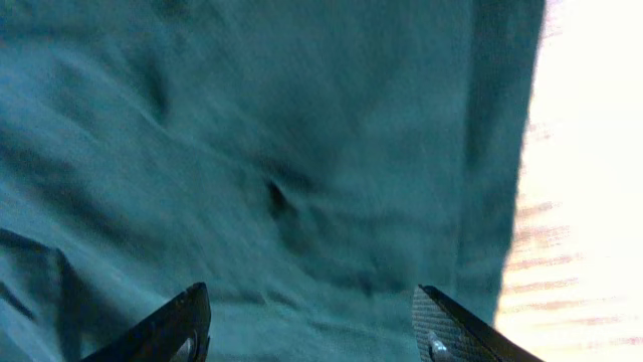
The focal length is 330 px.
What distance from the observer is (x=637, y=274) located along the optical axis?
0.12m

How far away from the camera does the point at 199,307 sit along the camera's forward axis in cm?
8.5

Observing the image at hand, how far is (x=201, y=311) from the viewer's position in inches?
3.42

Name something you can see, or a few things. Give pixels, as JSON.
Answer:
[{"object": "dark fabric", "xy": [251, 151]}]

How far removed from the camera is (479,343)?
0.06 meters

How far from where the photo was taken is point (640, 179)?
11.0cm

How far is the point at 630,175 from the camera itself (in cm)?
11.1

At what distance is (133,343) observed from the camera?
60mm

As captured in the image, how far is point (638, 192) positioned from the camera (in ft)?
0.37
